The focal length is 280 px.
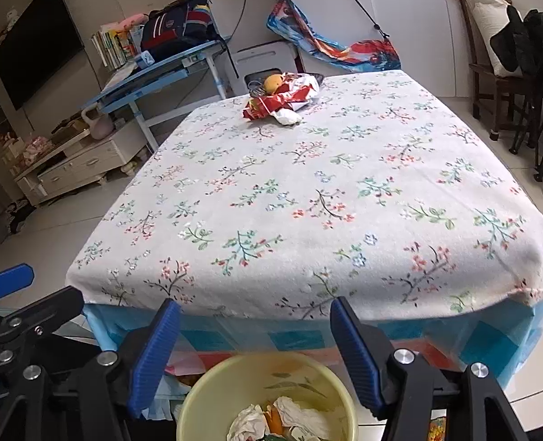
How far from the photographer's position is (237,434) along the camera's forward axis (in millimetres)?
336

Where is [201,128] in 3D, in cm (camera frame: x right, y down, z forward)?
(-13.3, -17.9, 50.0)

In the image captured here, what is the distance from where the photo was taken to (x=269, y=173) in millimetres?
303

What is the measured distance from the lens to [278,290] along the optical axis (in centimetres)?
19.9

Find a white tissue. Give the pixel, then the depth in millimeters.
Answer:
(286, 116), 386 millimeters

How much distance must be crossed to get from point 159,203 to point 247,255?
17.2 centimetres

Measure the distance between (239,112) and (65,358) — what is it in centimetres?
49.9

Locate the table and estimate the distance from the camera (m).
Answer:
(322, 202), 0.239 m

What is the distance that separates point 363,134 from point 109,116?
5.816 feet

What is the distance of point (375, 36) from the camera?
1013mm

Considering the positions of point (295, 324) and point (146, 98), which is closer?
point (295, 324)

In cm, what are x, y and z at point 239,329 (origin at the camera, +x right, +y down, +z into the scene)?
(-3.2, 11.1, 26.5)

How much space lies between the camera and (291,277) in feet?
0.63

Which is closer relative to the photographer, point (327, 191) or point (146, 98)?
point (327, 191)

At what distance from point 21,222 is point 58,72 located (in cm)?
160.0

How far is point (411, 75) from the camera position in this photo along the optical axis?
3.682ft

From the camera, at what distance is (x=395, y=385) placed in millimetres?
63

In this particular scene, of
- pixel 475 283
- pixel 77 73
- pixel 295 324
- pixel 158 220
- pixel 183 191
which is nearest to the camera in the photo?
pixel 475 283

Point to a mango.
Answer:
[272, 81]

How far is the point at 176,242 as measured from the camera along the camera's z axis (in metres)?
0.25

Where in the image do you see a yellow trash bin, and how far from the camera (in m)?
[210,381], 0.314 m
